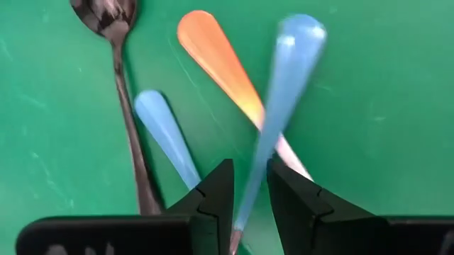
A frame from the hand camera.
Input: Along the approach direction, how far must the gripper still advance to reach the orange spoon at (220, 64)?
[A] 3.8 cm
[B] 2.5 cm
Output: B
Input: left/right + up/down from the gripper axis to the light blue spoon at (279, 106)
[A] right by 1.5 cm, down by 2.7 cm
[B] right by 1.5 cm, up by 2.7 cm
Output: B
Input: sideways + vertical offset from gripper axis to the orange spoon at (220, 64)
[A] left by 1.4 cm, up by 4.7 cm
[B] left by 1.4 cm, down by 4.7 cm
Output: A
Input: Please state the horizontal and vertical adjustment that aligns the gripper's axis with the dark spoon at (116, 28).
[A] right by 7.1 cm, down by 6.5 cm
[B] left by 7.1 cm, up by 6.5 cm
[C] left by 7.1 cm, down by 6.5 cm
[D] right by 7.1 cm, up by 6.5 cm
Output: B
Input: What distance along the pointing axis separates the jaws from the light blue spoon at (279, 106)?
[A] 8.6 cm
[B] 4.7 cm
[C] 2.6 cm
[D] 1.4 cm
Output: D
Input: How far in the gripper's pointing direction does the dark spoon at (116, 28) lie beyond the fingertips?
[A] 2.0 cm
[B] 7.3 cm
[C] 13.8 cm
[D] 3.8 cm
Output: D
